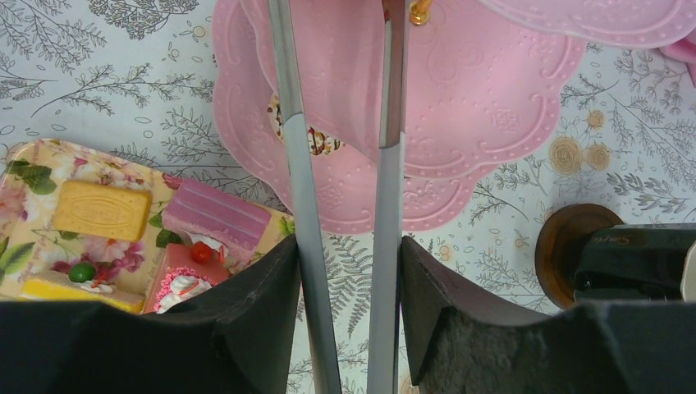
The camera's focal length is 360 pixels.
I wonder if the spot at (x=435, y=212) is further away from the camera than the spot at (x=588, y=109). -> No.
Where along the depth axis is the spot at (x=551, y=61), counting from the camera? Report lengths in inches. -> 8.6 in.
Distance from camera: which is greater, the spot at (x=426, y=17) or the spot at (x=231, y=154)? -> The spot at (x=231, y=154).
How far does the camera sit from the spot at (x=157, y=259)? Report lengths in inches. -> 10.2 in.
